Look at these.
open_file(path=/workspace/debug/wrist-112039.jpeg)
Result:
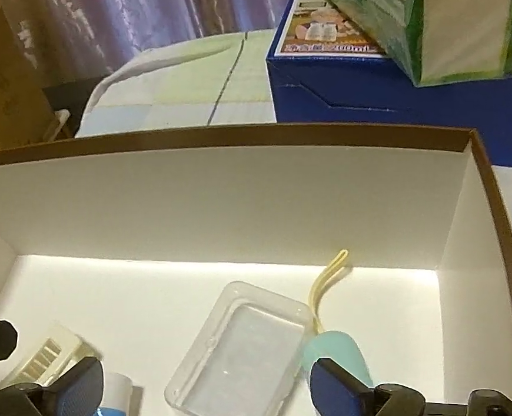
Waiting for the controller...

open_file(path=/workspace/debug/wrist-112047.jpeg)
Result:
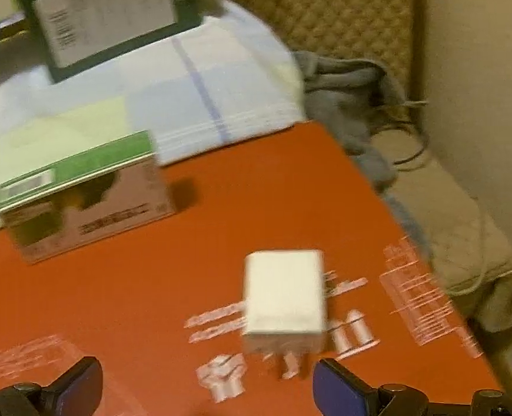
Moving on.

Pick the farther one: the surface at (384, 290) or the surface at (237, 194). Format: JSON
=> {"estimate": "surface at (237, 194)"}
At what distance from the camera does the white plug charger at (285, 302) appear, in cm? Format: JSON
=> {"estimate_cm": 22.4}
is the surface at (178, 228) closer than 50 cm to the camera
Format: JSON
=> {"estimate": true}
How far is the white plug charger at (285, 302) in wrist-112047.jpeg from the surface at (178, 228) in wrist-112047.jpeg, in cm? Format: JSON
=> {"estimate_cm": 11.0}
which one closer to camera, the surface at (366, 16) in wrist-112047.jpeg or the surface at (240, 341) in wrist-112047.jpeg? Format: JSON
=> {"estimate": "surface at (240, 341) in wrist-112047.jpeg"}
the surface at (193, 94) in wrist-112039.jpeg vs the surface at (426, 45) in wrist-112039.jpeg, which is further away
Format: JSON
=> {"estimate": "surface at (193, 94) in wrist-112039.jpeg"}
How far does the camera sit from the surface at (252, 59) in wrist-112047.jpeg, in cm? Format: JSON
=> {"estimate_cm": 45.1}
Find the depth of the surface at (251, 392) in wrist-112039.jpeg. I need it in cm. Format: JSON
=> {"estimate_cm": 24.0}
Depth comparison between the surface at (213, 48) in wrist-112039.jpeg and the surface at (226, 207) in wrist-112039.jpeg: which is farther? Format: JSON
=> {"estimate": "surface at (213, 48) in wrist-112039.jpeg"}
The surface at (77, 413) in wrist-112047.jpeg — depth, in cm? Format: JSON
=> {"estimate_cm": 9.8}
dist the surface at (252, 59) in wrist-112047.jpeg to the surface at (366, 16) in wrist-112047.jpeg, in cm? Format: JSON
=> {"estimate_cm": 40.3}
